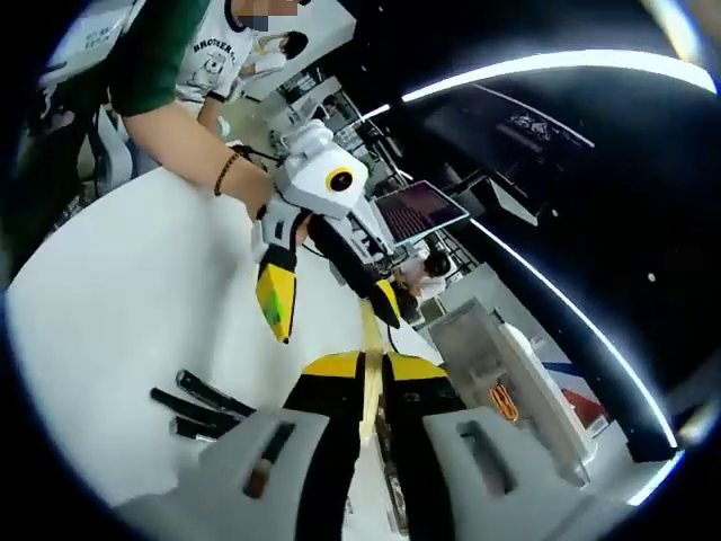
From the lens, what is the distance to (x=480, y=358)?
17.4 centimetres

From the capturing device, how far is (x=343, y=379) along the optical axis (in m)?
0.09

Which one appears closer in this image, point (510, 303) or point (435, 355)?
point (435, 355)

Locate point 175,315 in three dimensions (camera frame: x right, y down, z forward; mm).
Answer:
(-160, 53, 141)

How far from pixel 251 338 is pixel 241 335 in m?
0.01

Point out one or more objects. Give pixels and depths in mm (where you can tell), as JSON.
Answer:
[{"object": "white desk", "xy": [124, 327]}, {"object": "laptop", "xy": [421, 209], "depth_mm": 739}, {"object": "long translucent yellow ruler", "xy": [370, 327]}]

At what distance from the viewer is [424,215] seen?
70.0 centimetres

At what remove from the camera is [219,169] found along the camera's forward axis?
0.24 metres

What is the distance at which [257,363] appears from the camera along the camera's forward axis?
19.3 centimetres

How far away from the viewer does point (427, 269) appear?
7.020 ft

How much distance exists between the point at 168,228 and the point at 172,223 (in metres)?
0.01

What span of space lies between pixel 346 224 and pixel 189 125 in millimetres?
245

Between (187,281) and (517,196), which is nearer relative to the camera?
(187,281)

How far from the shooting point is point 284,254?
172 millimetres

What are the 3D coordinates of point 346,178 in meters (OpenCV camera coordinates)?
(-0.022, -0.065, 0.209)

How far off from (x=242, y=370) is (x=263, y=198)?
0.18 m

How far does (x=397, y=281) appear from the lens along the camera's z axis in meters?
2.32

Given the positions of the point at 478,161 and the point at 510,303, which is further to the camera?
the point at 510,303
